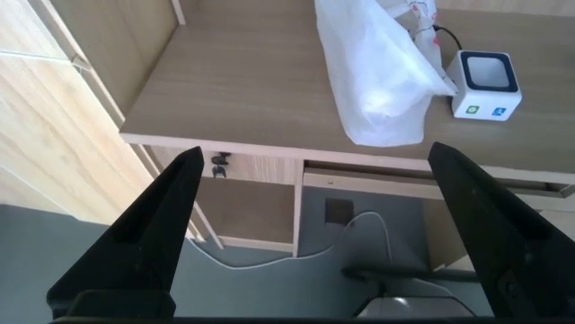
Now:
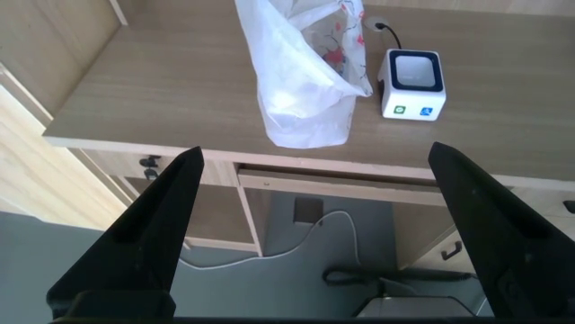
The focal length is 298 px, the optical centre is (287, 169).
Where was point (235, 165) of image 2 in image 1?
[304, 163]
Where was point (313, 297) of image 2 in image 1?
[349, 297]
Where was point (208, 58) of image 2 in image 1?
[271, 58]
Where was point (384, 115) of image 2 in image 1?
[456, 115]
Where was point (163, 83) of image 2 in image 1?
[231, 81]
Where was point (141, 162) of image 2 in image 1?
[213, 160]
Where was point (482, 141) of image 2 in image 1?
[554, 141]
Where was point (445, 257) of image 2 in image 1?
hidden
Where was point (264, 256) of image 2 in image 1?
[298, 256]
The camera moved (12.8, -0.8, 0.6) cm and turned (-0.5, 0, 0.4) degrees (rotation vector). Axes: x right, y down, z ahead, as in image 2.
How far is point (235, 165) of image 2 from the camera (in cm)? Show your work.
Same point in image 1: (304, 163)
Lens distortion: small
Corrected for the turn = (304, 163) rotated by (0.5, 0, -0.4) degrees = (304, 160)
Shift in x = 304 − 235 = 69 px
Pixels from centre = 304 − 287 = 17 px
Depth = (focal length × move right − pixels from centre × move ahead) ÷ shift = (298 × 12.8 − 17 × 0.6) ÷ 69 = (3814.4 − 10.2) ÷ 69 = 3804.2 ÷ 69 = 55.1 cm
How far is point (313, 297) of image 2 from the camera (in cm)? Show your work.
Same point in image 1: (349, 297)
Lens distortion: small
Corrected for the turn = (349, 297) rotated by (0.5, 0, -0.4) degrees = (350, 293)
Shift in x = 350 − 313 = 37 px
Pixels from centre = 350 − 287 = 63 px
Depth = (focal length × move right − pixels from centre × move ahead) ÷ shift = (298 × 12.8 − 63 × 0.6) ÷ 37 = (3814.4 − 37.8) ÷ 37 = 3776.6 ÷ 37 = 102.1 cm
